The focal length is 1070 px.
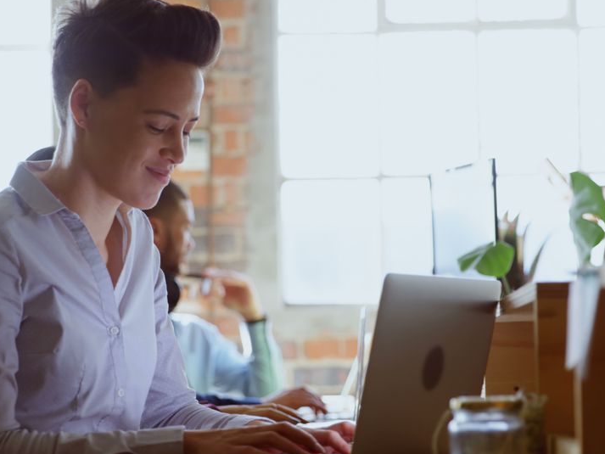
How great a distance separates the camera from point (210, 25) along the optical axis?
160cm

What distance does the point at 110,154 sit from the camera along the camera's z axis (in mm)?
1538

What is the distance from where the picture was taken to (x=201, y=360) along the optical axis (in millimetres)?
3662

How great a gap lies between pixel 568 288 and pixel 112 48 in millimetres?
772

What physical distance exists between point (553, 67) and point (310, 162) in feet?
3.15

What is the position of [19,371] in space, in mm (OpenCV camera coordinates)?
(-379, 193, 1414)

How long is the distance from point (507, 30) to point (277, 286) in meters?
1.28

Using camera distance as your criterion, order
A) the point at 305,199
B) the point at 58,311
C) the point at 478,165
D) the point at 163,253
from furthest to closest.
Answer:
1. the point at 305,199
2. the point at 163,253
3. the point at 478,165
4. the point at 58,311

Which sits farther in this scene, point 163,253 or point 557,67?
point 557,67

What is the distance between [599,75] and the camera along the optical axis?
3.98 metres

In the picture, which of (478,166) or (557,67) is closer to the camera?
(478,166)

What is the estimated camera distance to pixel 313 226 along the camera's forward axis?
13.0ft

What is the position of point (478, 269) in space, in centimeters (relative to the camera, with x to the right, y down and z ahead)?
(26, 6, 162)

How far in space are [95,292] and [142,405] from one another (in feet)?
0.71

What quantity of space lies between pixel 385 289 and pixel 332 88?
285cm

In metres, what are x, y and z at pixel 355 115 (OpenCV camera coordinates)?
(0.19, -0.41, 3.97)

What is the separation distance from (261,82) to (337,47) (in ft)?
1.03

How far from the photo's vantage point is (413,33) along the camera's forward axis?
13.1 ft

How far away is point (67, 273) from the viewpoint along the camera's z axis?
1.47 m

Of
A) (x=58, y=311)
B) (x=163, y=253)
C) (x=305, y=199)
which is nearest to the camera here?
(x=58, y=311)

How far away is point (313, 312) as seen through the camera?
154 inches

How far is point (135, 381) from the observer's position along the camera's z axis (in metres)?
1.58

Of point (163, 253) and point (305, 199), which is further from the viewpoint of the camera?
point (305, 199)
